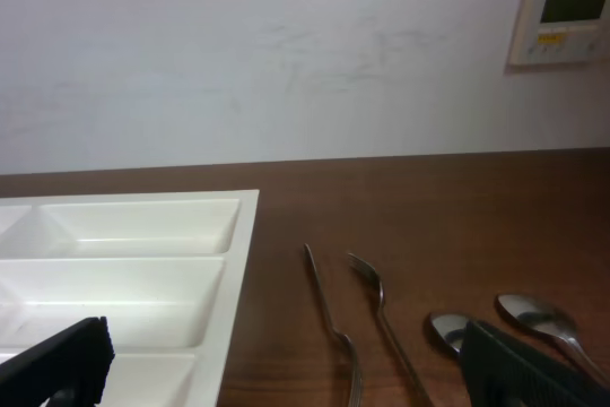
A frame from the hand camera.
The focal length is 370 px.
* **the fork @ (356, 378) alignment move from the gripper's centerline:** 54 mm right and 156 mm down
* **sideways alignment to the tray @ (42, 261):** 225 mm left
* **the tray offset from the jaw tips along pointing direction:** 212 mm
* **the fork @ (356, 378) ahead of fingertips along the gripper's axis:** 117 mm
